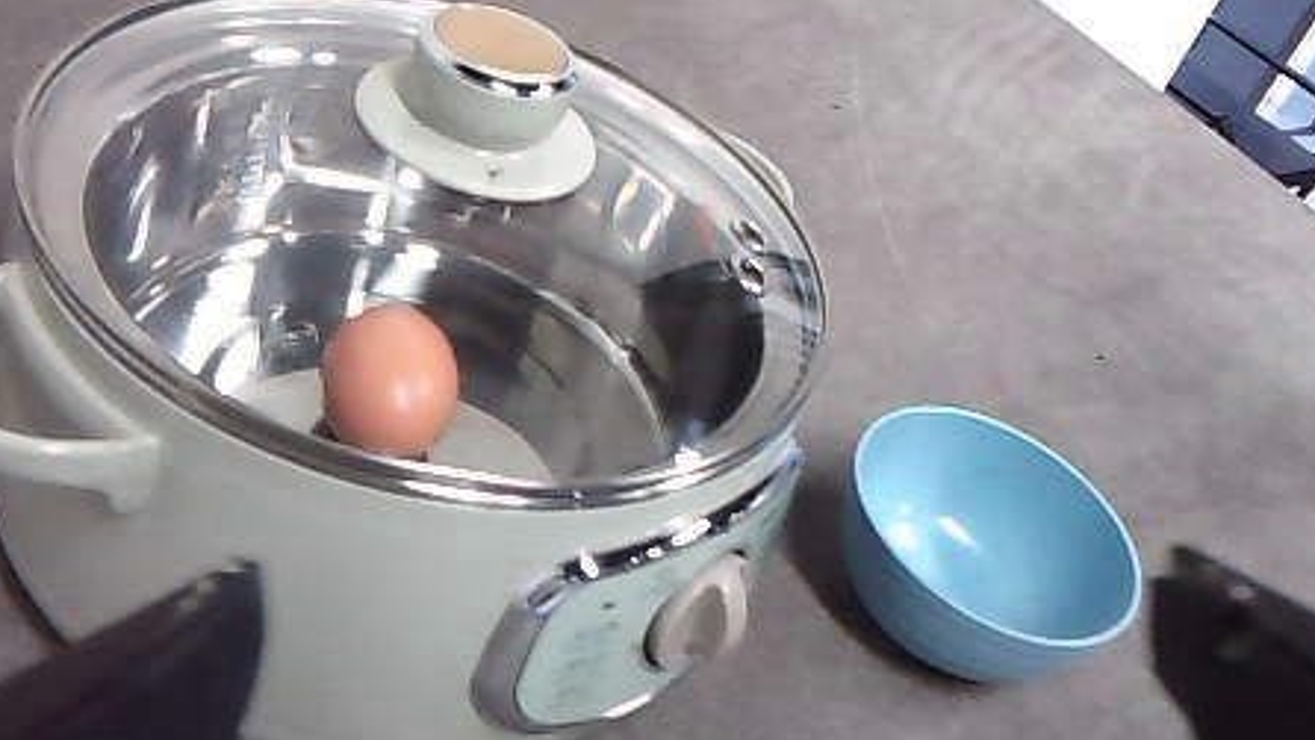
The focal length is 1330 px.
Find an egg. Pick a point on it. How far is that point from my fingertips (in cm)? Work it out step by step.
Where the fingertips would meet: at (714, 596), depth ≈ 13.3 cm
Egg: at (387, 370), depth ≈ 41.7 cm
Ahead = object depth − fingertip depth = 41.7 − 13.3 = 28.4 cm
Right of the fingertips ≈ -10.2 cm
Down from the fingertips ≈ -1.3 cm
Distance = √(ahead² + right² + down²) = √(28.4² + (-10.2)² + (-1.3)²) = 30.2 cm
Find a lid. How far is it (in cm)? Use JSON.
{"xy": [257, 163], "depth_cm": 44.4}
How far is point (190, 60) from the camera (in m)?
0.420
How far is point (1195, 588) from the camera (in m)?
0.126
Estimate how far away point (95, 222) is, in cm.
36.8
